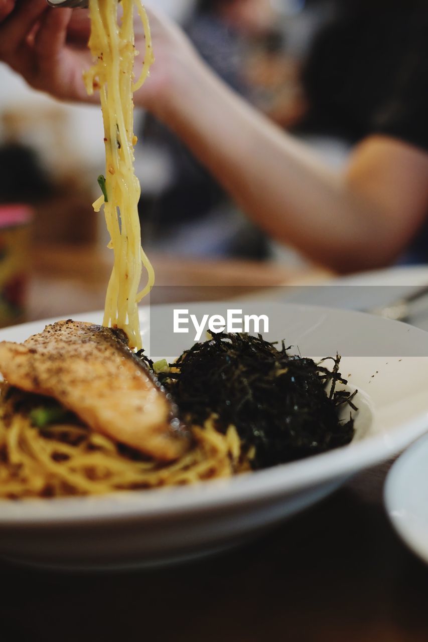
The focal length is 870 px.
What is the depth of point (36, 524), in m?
0.281
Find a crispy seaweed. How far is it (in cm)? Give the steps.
Location: (262, 396)
Edge pixels: (171, 364), (352, 428)
Span in the image = √((352 − 171)² + (428 − 364)²) = 192 px
Real span ≈ 8.5 cm
Distance = focal length × real span / span in the image = 870 × 8.5 / 192 = 38.5 cm
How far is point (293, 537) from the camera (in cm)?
33.9
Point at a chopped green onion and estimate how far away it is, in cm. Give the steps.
Location: (47, 416)
Edge pixels: (29, 418), (68, 413)
Span in the image = √((68 − 29)² + (418 − 413)²) = 39 px
Real span ≈ 1.7 cm
Distance = focal length × real span / span in the image = 870 × 1.7 / 39 = 37.9 cm
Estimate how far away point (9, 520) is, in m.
0.284
